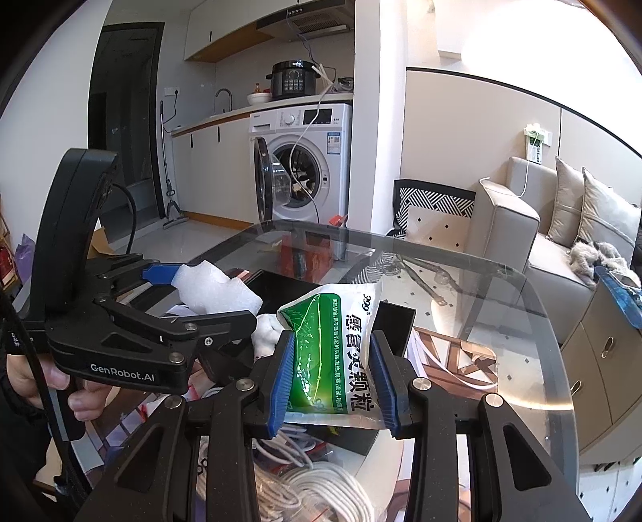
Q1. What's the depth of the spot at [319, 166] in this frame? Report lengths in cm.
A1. approximately 116.4 cm

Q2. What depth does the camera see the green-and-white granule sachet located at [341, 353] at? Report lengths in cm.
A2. approximately 10.8 cm

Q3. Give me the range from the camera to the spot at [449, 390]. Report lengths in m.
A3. approximately 0.204 m

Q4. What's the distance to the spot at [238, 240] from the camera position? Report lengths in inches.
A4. approximately 21.8 in

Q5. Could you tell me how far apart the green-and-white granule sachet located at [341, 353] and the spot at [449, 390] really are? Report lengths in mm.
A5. approximately 180 mm

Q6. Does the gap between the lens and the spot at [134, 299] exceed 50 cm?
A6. no

